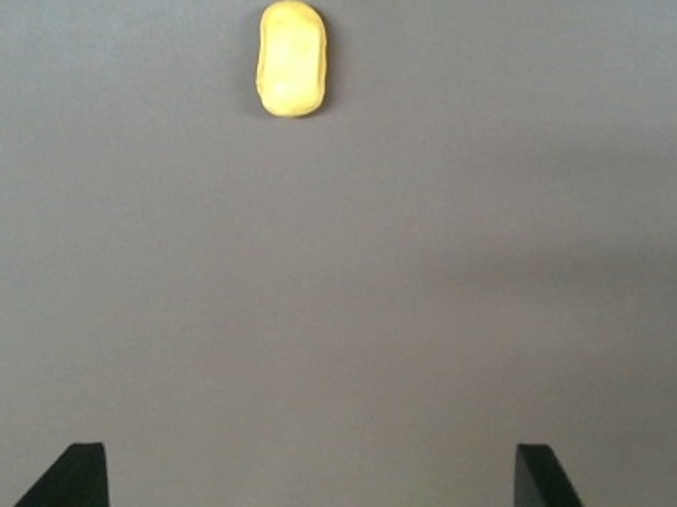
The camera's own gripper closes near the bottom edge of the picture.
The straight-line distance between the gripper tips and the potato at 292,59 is 43 centimetres.
